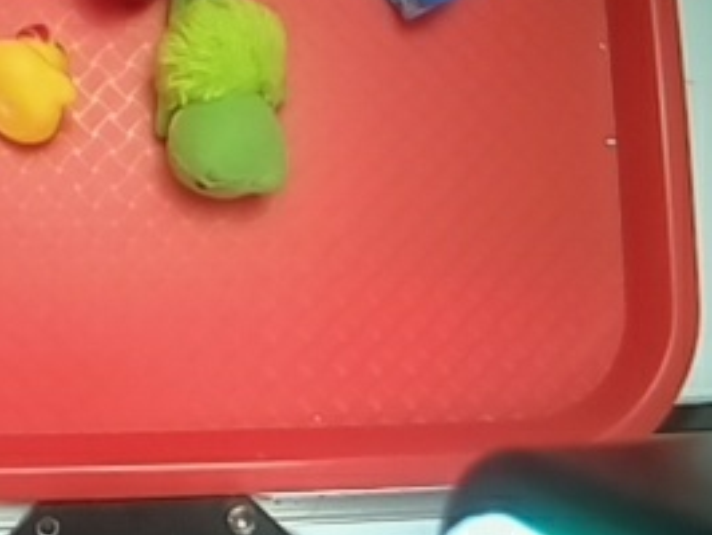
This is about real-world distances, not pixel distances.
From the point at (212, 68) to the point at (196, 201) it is 4.6 cm.
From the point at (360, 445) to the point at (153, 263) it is 8.6 cm.
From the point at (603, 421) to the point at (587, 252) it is 5.6 cm.
